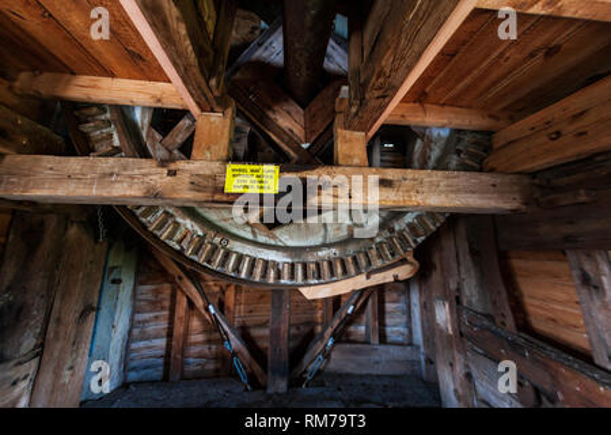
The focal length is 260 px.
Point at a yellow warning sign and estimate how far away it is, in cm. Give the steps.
Location: (251, 178)
Endpoints: (226, 178), (277, 178)
Size in the image = 277 − 226 = 51 px
True size ≈ 27.5 cm
Depth = focal length × true size ÷ size in the image = 260 × 27.5 ÷ 51 = 140.2 cm
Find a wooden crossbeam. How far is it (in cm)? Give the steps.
Location: (99, 90)
Endpoints: (12, 83), (183, 101)
Size in the image = √((183 − 12)² + (101 − 83)²) = 172 px
True size ≈ 101.2 cm
Depth = focal length × true size ÷ size in the image = 260 × 101.2 ÷ 172 = 153.0 cm
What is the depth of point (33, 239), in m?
1.861
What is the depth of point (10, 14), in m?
1.258
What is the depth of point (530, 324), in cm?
182.3
